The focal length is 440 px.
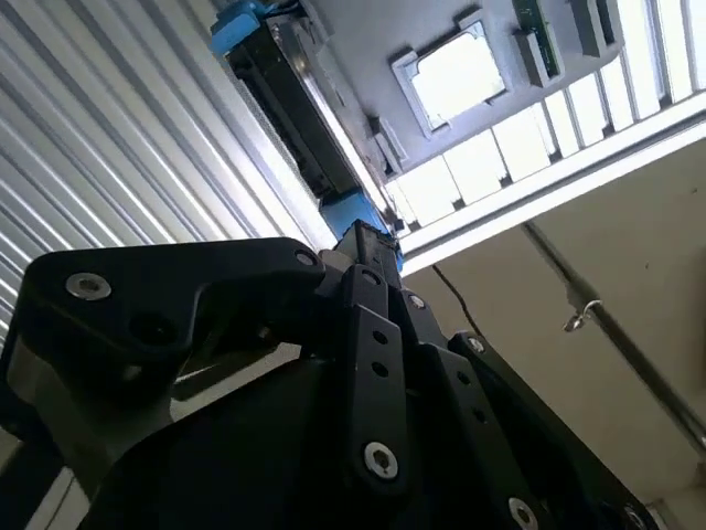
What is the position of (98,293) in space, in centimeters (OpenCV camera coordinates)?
(-4.1, 0.4, 6.9)

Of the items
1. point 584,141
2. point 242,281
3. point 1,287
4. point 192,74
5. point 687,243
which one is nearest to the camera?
point 242,281

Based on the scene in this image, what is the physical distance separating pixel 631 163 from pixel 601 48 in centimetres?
10.8

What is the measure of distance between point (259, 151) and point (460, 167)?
6.02 inches

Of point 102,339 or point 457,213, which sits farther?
point 457,213

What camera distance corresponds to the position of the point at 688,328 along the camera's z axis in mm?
1467

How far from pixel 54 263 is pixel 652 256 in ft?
5.160

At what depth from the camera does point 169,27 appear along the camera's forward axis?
0.916 feet

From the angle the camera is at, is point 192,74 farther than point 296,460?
Yes

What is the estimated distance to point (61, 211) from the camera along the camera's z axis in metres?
0.349

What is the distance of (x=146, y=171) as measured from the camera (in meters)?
0.332

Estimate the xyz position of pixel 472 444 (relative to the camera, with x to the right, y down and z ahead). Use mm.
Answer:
(20, 29, 72)

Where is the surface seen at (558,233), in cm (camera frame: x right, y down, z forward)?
(60.3, -10.3, 127.4)

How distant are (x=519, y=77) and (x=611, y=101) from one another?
0.076 meters

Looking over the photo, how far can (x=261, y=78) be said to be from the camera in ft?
0.511

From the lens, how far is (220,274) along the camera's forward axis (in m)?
0.087

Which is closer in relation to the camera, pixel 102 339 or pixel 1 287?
pixel 102 339

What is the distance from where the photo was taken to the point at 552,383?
153.6 cm

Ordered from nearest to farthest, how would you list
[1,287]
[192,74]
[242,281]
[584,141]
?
[242,281] → [192,74] → [584,141] → [1,287]

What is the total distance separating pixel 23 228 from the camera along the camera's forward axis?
0.357 m

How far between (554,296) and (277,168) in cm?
124.0

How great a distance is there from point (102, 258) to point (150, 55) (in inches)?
10.69

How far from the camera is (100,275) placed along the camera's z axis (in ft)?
0.236
